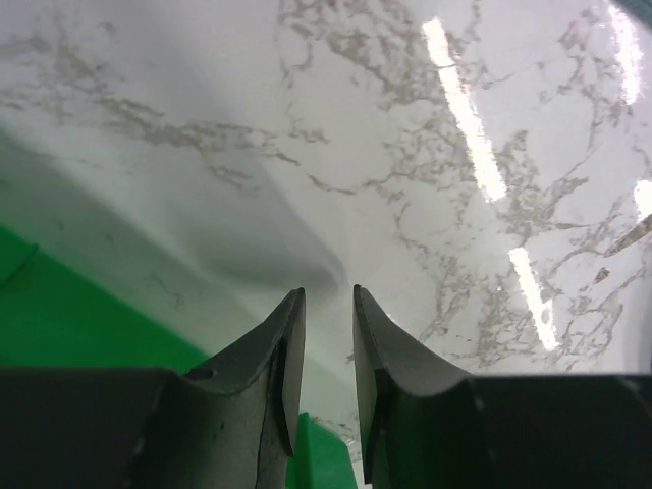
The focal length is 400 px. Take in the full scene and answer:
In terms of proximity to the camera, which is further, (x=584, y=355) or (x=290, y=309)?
(x=584, y=355)

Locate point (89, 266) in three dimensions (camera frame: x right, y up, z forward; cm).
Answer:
(-8.7, -0.7, 14.1)

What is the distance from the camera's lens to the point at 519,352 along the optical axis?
0.194m

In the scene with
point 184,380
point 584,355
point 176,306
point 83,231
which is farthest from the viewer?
point 584,355

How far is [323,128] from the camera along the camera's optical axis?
0.127m

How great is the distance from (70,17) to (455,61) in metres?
0.108

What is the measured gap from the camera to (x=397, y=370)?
0.076 meters

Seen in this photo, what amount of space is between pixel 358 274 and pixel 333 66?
7.6cm

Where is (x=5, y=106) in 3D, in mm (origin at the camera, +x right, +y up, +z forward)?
(-93, 40, 112)

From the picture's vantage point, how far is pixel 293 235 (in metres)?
0.145

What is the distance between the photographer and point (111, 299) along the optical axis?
146 millimetres

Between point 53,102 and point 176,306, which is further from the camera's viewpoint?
point 176,306

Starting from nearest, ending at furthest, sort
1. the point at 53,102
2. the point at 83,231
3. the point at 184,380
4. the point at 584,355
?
the point at 184,380 → the point at 53,102 → the point at 83,231 → the point at 584,355

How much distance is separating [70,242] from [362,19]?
0.391 ft

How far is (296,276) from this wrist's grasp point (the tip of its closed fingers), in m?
0.015

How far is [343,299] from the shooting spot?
0.535ft

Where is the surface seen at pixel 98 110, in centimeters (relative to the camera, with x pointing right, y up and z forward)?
(-6.8, 4.0, 11.6)

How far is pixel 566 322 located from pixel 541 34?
13.0 cm

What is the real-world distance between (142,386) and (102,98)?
10.9 cm

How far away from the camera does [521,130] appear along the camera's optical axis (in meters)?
0.135

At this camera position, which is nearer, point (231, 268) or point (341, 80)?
point (341, 80)

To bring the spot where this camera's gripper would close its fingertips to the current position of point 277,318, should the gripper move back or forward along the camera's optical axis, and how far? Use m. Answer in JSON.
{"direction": "back", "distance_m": 0.038}

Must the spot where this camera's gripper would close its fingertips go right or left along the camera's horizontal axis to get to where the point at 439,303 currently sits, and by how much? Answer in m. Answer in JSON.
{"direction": "right", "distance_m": 0.048}

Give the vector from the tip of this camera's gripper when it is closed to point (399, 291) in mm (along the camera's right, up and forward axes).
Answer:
(30, 0, 15)

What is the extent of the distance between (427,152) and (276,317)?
0.074 metres

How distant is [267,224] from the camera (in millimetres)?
142

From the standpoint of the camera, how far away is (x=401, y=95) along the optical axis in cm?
12.4
